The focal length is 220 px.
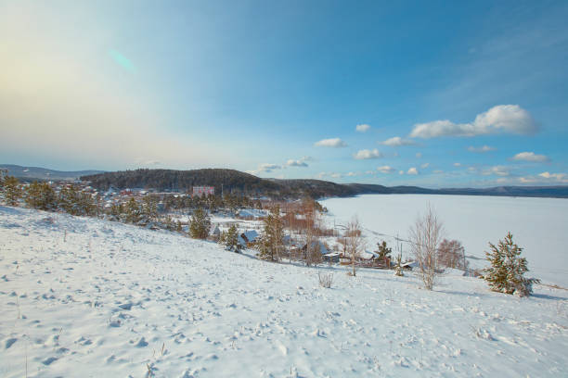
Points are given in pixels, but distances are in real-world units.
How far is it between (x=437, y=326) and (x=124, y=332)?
9.67 meters

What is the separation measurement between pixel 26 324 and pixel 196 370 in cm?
371

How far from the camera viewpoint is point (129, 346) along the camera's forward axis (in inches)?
172

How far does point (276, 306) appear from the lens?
26.1ft

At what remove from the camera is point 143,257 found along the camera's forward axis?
12.6 meters

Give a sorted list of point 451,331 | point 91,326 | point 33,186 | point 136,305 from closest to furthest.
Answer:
point 91,326 < point 136,305 < point 451,331 < point 33,186

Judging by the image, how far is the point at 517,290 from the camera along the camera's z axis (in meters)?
14.4

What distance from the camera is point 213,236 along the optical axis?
45.2m

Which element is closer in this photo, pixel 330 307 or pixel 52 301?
pixel 52 301

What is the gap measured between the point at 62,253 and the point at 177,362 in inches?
389

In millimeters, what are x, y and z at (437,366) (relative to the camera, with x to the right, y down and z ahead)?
(3756, 4346, 5277)

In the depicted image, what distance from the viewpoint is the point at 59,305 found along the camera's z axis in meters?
5.39

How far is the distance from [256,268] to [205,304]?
376 inches

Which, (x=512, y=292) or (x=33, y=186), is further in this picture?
(x=33, y=186)

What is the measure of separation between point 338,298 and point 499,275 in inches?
517

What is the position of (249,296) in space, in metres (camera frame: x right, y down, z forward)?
(-1.41, 4.34, 8.73)

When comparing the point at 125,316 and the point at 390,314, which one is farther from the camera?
the point at 390,314

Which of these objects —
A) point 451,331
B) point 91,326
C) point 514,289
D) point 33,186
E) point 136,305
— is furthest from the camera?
point 33,186

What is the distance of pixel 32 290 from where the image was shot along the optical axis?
19.4ft

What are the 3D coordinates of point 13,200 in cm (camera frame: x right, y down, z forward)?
(-2987, 128, 2383)

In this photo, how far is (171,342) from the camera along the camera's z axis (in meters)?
4.78

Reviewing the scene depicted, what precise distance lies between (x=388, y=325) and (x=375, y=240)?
53844mm

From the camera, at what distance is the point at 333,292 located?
1099cm
